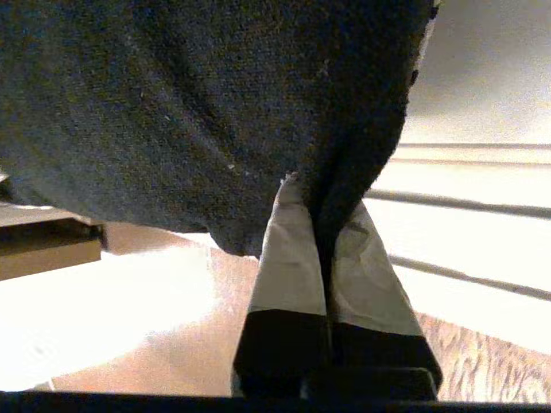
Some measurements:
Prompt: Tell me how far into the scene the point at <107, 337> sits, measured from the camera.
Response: About 87.5 centimetres

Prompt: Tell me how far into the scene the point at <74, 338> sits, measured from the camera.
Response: About 105.6 centimetres

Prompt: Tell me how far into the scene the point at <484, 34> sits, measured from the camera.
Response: About 19.4 centimetres

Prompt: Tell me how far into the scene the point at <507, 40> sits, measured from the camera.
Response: About 18.8 centimetres

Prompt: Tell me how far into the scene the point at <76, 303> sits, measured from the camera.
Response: About 98.9 centimetres

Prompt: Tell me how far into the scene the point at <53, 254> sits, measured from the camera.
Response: About 70.1 centimetres

